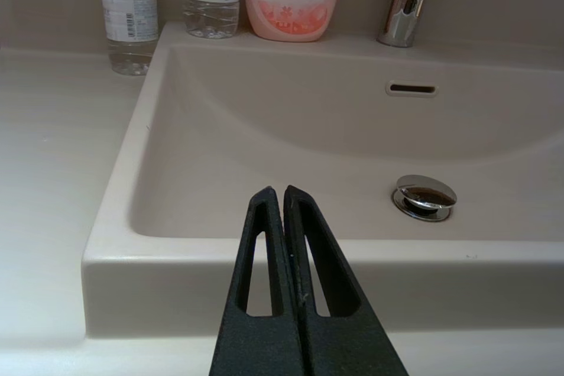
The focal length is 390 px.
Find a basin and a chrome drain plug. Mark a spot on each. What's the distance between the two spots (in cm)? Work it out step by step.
Basin: at (265, 113), depth ≈ 45.5 cm
Chrome drain plug: at (425, 199), depth ≈ 41.0 cm
Gap across the image ≈ 19.7 cm
Depth gap = 45.5 - 41.0 = 4.5 cm
Total distance = sqrt(gap across the image^2 + depth gap^2) = sqrt(19.7^2 + 4.5^2) = 20.2 cm
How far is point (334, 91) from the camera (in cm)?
45.3
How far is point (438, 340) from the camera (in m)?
0.209
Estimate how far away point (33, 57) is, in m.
0.477
